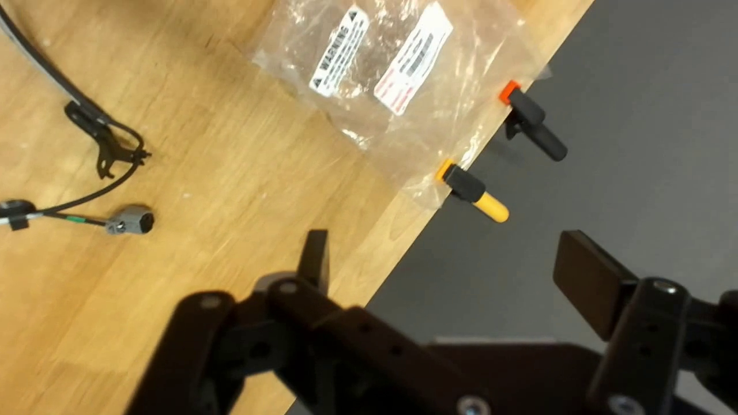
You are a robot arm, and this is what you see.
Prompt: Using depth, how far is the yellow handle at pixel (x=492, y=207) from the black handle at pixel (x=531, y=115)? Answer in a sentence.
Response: The distance from the yellow handle at pixel (x=492, y=207) to the black handle at pixel (x=531, y=115) is 149 millimeters.

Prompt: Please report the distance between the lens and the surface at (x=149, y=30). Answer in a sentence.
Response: Measured from the camera, the surface at (x=149, y=30) is 356 millimeters away.

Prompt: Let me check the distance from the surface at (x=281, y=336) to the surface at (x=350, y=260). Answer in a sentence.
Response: Measured point to point, the surface at (x=281, y=336) and the surface at (x=350, y=260) are 425 millimeters apart.

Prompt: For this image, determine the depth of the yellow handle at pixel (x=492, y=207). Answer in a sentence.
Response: Measured from the camera, the yellow handle at pixel (x=492, y=207) is 617 millimeters away.

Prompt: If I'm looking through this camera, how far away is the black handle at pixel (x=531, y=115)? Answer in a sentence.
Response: In this image, the depth of the black handle at pixel (x=531, y=115) is roughly 522 millimeters.

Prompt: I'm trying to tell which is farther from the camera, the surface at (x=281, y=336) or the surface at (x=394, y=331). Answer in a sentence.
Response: Of the surface at (x=281, y=336) and the surface at (x=394, y=331), the one with the larger depth is the surface at (x=281, y=336).

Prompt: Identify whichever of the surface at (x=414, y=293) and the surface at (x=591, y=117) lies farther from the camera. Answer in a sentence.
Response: Seen from the camera, of the surface at (x=414, y=293) and the surface at (x=591, y=117) the further one is the surface at (x=414, y=293).

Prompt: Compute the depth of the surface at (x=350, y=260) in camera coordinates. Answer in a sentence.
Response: The depth of the surface at (x=350, y=260) is 537 millimeters.

